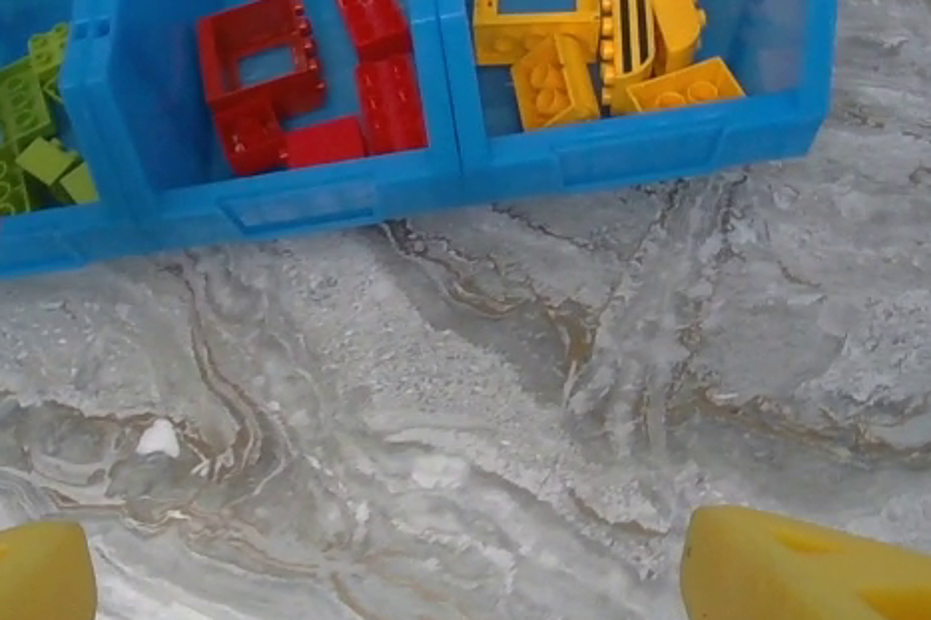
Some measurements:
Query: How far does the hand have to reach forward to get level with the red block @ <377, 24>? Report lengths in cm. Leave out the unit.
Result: 37.7
